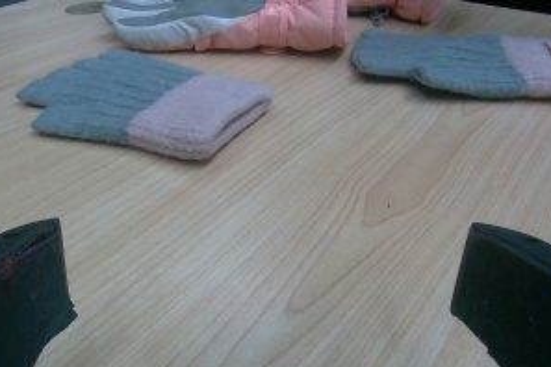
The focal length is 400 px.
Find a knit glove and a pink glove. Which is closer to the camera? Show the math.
Knit glove: at (130, 99), depth ≈ 24.5 cm
Pink glove: at (303, 25), depth ≈ 29.5 cm
Comparison: 24.5 < 29.5
Closer to the camera: knit glove
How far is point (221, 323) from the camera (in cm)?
14.3
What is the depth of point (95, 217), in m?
0.186
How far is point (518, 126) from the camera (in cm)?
23.4
